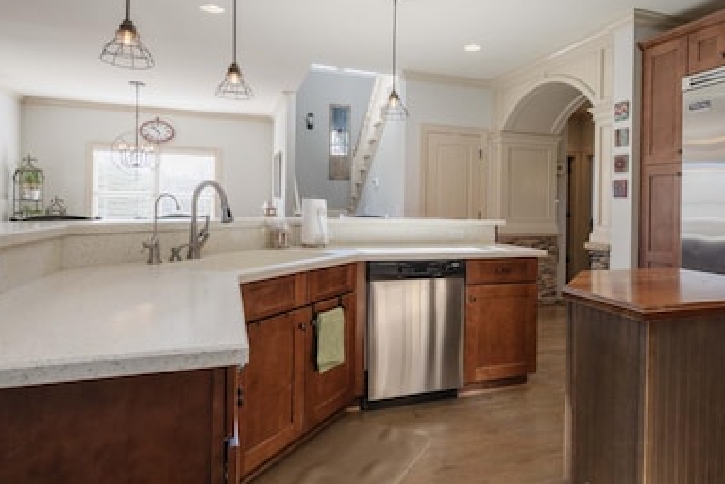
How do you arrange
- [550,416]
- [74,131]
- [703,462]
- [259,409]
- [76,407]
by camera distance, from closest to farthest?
[76,407] < [703,462] < [259,409] < [550,416] < [74,131]

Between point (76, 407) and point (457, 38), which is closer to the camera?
point (76, 407)

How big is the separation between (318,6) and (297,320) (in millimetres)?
2620

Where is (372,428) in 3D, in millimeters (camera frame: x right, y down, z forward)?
(77, 1009, 2746)

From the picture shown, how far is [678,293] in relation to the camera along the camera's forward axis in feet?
4.68

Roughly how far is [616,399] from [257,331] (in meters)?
1.41

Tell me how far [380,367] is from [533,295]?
1146 millimetres

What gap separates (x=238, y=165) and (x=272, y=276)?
694cm

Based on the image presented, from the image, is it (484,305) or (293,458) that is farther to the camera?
(484,305)

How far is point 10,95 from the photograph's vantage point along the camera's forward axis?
753 cm

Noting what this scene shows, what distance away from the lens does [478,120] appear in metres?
5.80

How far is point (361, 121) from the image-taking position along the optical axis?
10054 millimetres

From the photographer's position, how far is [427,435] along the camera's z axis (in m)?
2.63

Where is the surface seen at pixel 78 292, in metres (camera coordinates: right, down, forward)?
(-0.92, 0.16, 1.73)

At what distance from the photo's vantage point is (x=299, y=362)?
96.8 inches

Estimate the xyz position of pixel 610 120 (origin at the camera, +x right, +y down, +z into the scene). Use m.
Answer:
(2.13, -1.04, 3.90)

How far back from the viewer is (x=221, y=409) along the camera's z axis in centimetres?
113

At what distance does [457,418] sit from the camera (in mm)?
2829

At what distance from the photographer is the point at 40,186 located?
25.8ft

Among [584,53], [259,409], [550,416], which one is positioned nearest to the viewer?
[259,409]

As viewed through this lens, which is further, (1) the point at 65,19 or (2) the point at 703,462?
(1) the point at 65,19

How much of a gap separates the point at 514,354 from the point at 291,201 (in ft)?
15.5

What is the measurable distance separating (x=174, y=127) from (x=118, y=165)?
3.57ft
